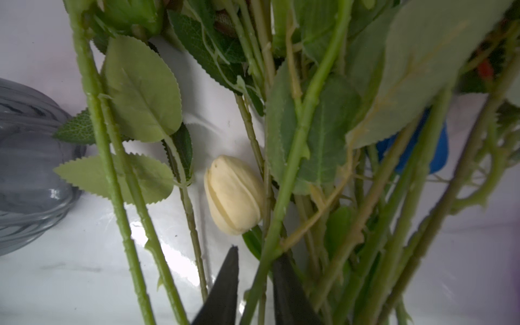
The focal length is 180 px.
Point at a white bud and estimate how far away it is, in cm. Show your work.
Pixel: (233, 187)
Edge pixels: (207, 200), (262, 187)
Size in pixels = sqrt((262 - 207)^2 + (200 - 187)^2) = 57 px
Actual size: about 3.0 cm
Distance = focal length * actual size / size in pixels = 180 * 3.0 / 57 = 9.5 cm
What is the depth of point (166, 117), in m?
0.097
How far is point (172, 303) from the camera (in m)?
0.083
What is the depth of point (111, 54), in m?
0.084
